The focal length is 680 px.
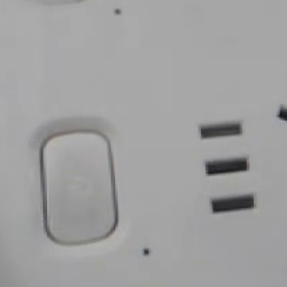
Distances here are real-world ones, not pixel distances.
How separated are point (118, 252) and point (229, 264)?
0.018 meters

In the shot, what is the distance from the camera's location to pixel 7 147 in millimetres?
113

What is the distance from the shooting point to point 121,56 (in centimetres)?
11.7

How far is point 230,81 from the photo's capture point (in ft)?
0.384

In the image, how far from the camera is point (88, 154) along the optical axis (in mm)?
112

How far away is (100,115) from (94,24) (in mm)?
17

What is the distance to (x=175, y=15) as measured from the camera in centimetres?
11.9

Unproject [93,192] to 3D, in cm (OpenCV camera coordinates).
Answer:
(-0.8, 0.8, 11.1)

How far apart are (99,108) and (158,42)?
0.052ft

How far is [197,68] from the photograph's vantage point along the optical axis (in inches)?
4.61

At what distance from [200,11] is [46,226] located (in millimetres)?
45

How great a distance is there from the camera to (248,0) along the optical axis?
12.1 cm

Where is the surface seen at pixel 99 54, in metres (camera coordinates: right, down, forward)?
(-0.008, -0.015, 0.116)

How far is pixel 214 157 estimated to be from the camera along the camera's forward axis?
11.4 centimetres

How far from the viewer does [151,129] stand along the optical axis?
11.4 cm

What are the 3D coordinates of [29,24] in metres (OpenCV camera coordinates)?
(-0.019, -0.020, 0.117)
